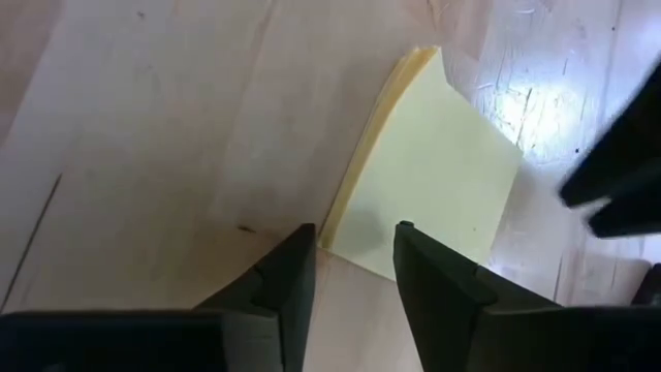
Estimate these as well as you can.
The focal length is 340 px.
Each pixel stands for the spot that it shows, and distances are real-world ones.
Between point (286, 84) and point (426, 354), what's the distance? I'd say 87 mm.
Quick one: how much further out is point (286, 84) than point (93, 204)? Around 22 mm, I think.
Using depth, how far is point (93, 204) from point (468, 149)? That's roughly 130 mm.
Depth to point (66, 26), please. Close to 83 mm.
If I'm looking through this camera, how far away is point (403, 150)? I'd say 122 mm.
